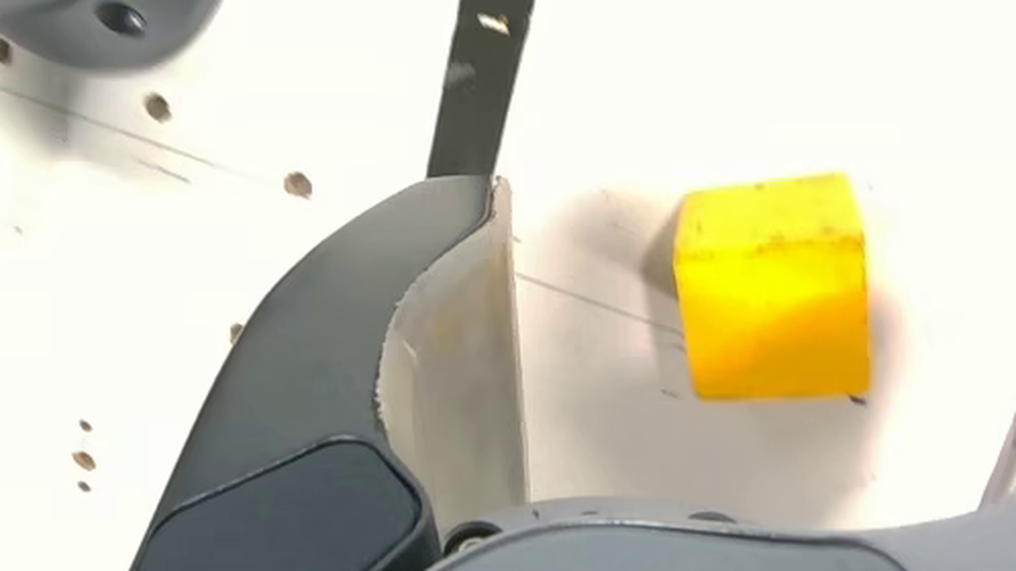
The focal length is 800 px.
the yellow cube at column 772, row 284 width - 4.0 centimeters
